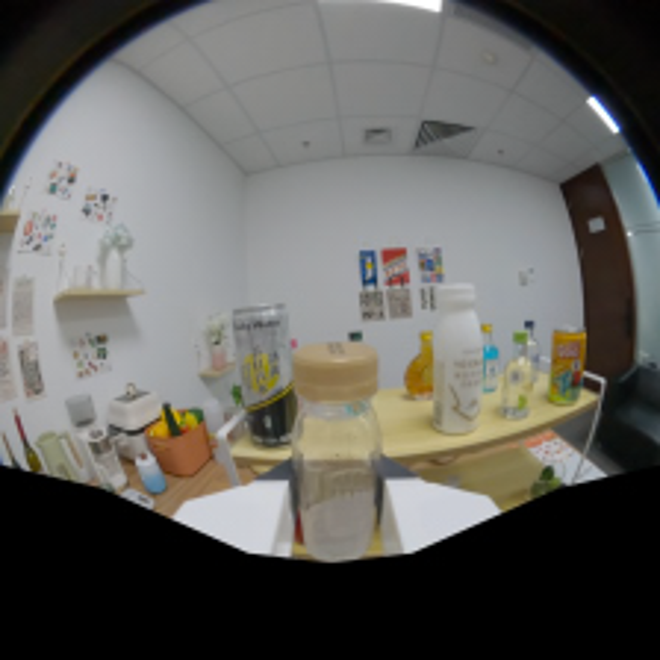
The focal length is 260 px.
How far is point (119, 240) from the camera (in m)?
0.63
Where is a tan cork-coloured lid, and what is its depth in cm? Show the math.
Pixel: (334, 369)
Endpoints: (293, 371), (375, 371)
Apparent size = 375 - 293 = 82 px
True size ≈ 2.9 cm
Distance = focal length × true size / apparent size = 260 × 2.9 / 82 = 9.2 cm
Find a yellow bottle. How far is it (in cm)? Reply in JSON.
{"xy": [422, 366], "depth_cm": 32.8}
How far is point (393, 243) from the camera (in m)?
1.97
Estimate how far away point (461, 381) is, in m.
0.21
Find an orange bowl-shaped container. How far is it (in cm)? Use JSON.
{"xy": [181, 446], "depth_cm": 59.7}
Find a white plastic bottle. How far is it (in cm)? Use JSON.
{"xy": [458, 357], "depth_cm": 21.4}
